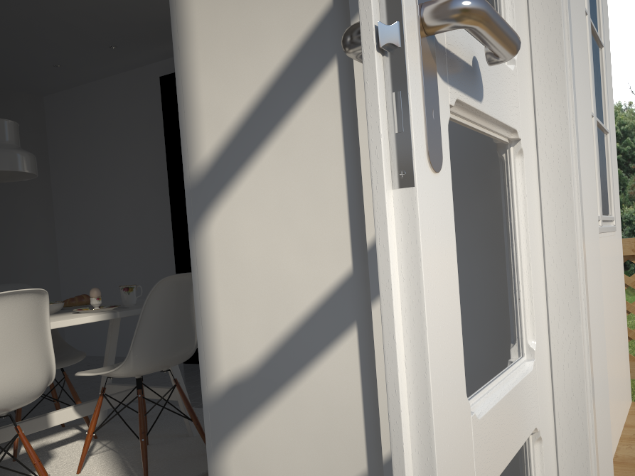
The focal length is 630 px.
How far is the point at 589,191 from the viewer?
3.83ft

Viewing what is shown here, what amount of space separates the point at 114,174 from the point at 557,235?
5302 millimetres

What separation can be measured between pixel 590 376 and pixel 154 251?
16.1 feet

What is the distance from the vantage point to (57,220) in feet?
20.4

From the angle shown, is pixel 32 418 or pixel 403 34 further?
pixel 32 418

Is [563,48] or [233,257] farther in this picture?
[233,257]

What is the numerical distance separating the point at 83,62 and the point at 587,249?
202 inches

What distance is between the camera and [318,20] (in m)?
1.38

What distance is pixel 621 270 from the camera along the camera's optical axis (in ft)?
12.2

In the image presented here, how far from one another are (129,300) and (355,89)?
1906 millimetres

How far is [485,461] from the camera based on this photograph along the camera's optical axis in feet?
2.30

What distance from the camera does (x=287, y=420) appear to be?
56.7 inches

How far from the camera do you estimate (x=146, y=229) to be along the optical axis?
18.4 feet

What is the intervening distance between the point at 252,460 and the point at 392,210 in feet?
3.58

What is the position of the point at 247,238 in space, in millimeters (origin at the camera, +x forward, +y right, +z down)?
(1486, -164, 1)

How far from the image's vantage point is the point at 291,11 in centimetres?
141

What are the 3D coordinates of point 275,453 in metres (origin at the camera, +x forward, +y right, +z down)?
(1.46, -0.10, 0.51)

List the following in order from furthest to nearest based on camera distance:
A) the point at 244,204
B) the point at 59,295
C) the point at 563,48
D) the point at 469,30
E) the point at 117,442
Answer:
the point at 59,295 → the point at 117,442 → the point at 244,204 → the point at 563,48 → the point at 469,30

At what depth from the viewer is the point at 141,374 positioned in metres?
2.45

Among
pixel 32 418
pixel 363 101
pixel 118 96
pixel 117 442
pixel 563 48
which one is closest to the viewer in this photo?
pixel 563 48

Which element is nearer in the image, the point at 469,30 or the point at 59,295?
the point at 469,30

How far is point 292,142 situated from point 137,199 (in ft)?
14.8

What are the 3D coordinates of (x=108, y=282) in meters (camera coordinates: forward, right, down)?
(5.88, -1.96, 0.42)
